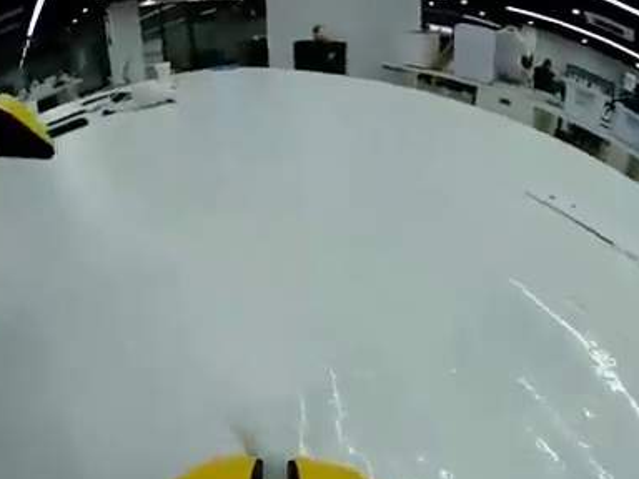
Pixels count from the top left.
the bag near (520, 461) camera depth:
11.9 cm
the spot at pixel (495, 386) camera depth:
15.5 cm
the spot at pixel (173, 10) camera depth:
447.0 cm
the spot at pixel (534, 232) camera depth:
30.4 cm
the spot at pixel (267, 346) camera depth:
17.1 cm
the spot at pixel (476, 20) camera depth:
388.2 cm
